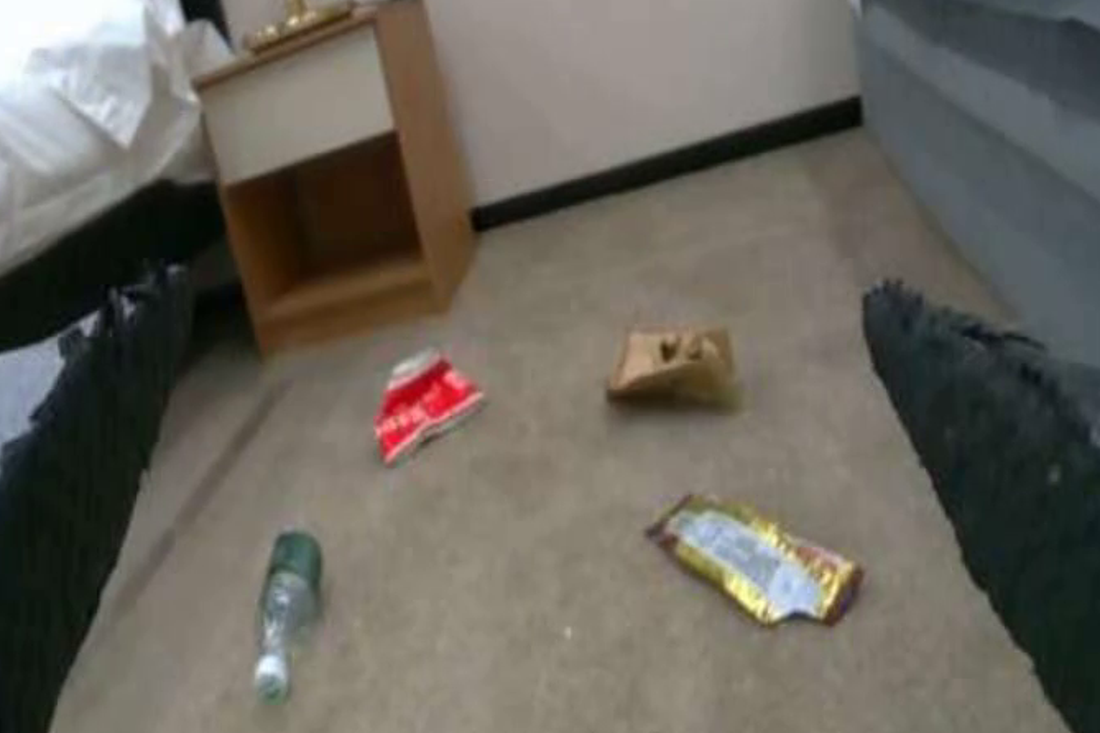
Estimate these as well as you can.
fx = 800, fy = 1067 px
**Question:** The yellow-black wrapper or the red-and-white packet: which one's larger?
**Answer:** The bigger one is the yellow-black wrapper.

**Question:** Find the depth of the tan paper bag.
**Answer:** About 97 cm from the camera.

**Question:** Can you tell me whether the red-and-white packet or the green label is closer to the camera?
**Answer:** Pretty sure it's the green label.

